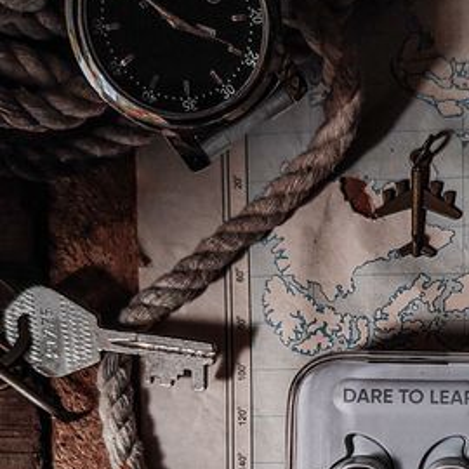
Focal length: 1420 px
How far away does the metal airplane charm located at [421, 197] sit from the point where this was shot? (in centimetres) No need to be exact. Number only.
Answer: 37
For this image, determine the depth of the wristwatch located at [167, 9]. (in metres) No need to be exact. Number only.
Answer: 0.33
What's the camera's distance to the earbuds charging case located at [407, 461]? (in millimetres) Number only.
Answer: 366
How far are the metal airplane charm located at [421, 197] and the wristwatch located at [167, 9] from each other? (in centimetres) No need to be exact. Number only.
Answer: 8
